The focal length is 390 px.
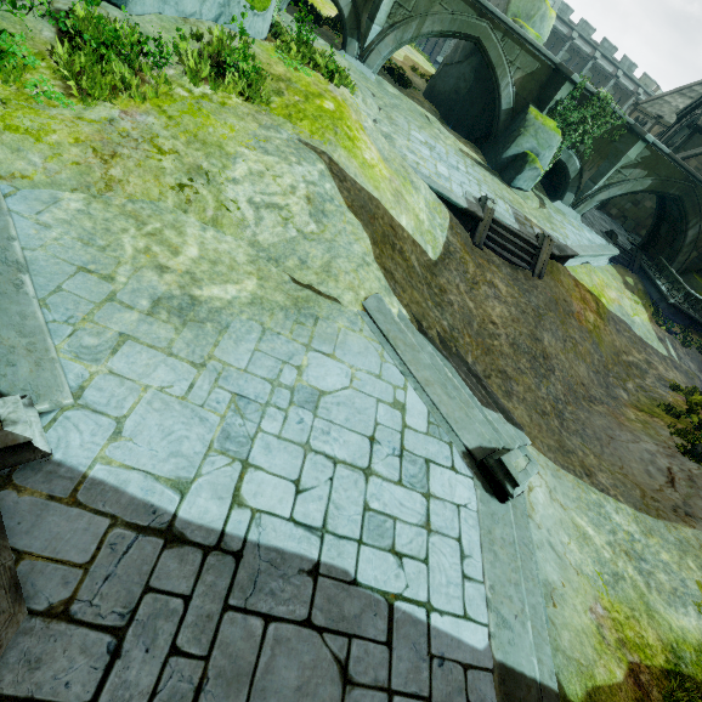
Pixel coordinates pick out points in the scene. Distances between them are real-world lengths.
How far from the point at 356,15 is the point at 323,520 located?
74.9ft

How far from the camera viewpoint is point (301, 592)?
385cm

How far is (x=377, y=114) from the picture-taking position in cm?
1643

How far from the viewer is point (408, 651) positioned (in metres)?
3.94

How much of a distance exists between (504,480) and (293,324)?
13.3 ft

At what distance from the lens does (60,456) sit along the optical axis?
12.1ft

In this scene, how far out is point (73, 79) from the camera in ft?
22.0

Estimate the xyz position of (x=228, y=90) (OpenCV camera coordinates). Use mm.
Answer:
(-2579, -5513, 8505)

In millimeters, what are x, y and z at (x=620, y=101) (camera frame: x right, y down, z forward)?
(34050, -31469, 49012)

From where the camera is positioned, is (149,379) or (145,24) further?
(145,24)

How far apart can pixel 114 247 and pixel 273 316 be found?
7.67 ft

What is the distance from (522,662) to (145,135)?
9.50 metres

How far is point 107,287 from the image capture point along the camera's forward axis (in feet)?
16.7

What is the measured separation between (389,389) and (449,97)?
22.4 metres

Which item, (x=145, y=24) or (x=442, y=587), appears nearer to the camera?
(x=442, y=587)

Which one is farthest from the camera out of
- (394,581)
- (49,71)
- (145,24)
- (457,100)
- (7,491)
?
(457,100)

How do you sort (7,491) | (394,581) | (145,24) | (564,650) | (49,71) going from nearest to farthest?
(7,491) < (394,581) < (564,650) < (49,71) < (145,24)

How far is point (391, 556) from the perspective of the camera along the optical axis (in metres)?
4.51

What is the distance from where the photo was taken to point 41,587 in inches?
121

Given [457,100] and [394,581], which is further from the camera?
[457,100]

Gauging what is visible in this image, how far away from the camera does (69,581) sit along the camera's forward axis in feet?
10.4

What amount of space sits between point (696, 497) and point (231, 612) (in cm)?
1171

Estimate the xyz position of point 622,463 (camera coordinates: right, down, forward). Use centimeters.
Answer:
(731, 303, 1014)
